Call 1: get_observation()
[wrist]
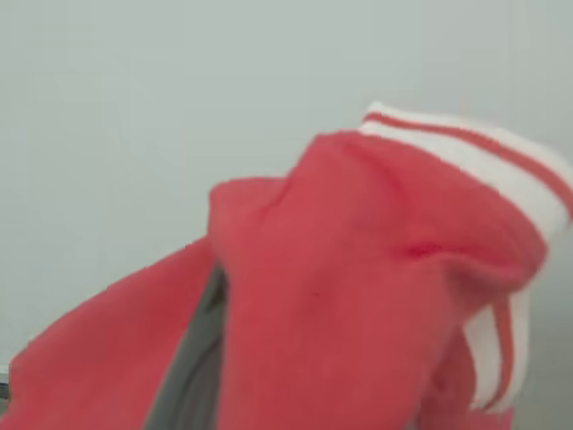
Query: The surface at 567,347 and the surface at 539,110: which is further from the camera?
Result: the surface at 567,347
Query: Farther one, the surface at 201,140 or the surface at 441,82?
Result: the surface at 201,140
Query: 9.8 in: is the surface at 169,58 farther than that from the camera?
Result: yes
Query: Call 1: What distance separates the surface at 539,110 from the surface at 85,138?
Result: approx. 14.9 in
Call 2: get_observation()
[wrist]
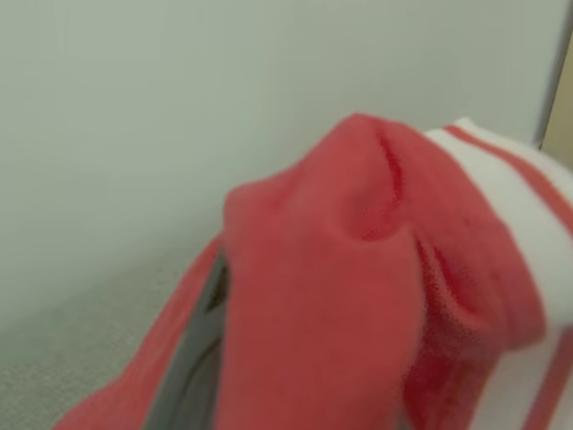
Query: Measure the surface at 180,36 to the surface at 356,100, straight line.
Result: approx. 10.2 in
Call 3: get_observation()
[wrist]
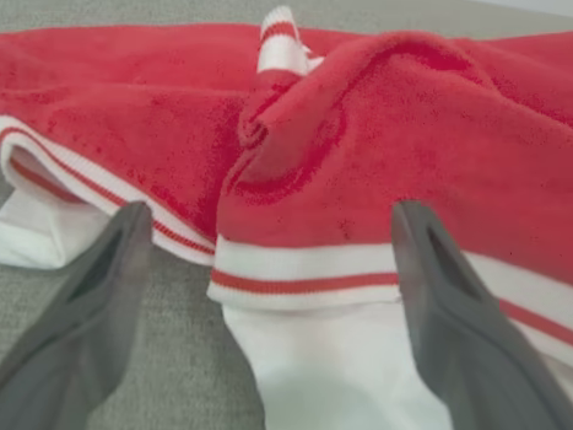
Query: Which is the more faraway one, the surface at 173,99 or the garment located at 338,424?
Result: the surface at 173,99
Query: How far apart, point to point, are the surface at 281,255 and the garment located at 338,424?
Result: approx. 1.7 in
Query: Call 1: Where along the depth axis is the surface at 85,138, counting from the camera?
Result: approx. 21.3 in
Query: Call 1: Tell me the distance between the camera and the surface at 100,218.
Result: approx. 22.9 in
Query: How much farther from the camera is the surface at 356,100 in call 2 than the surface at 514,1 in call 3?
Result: 4.5 in
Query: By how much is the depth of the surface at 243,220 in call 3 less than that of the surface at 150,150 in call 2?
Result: 16.2 in
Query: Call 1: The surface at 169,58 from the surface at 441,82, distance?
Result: approx. 8.4 in
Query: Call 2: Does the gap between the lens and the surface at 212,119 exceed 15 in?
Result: yes
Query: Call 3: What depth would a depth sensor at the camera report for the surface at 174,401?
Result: approx. 6.0 in
